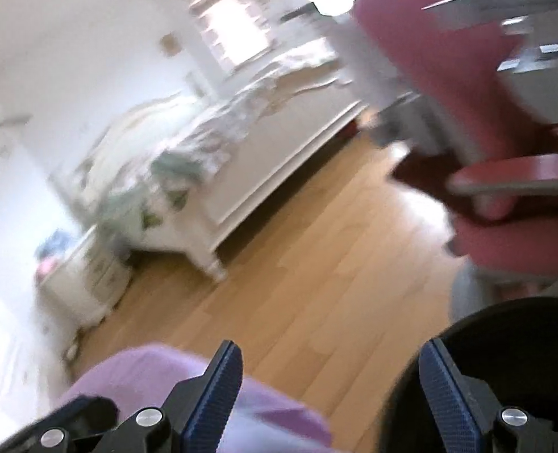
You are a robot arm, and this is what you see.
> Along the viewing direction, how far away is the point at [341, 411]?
0.845 m from the camera.
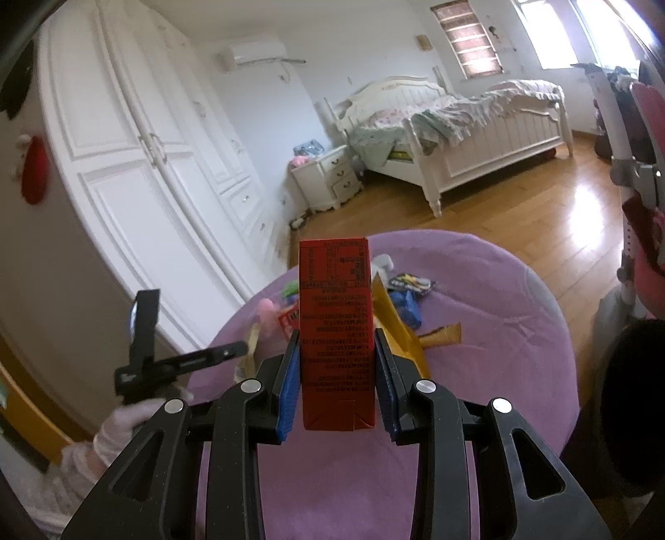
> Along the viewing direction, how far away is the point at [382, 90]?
2.925 m from the camera.
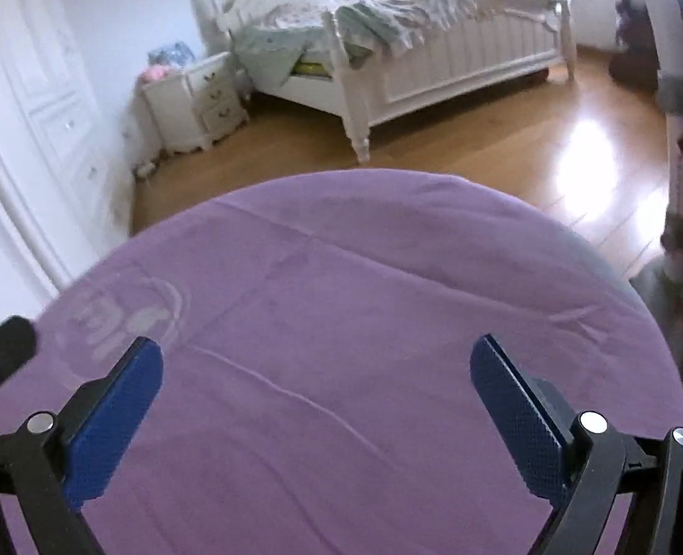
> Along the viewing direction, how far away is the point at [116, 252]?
0.404 m from the camera.
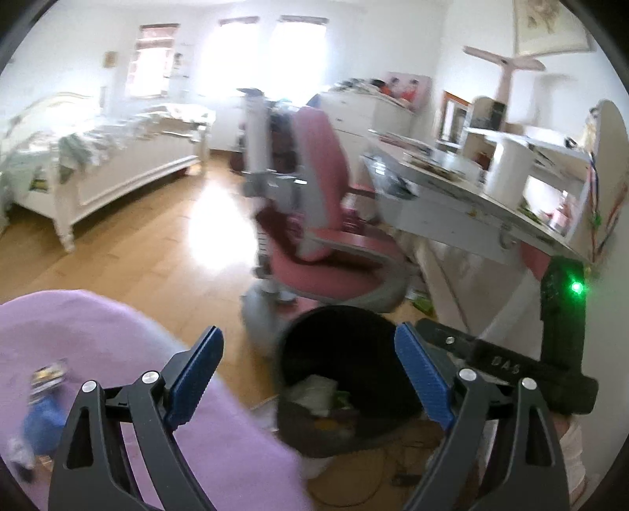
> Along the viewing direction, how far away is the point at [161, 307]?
0.929 m from the camera.
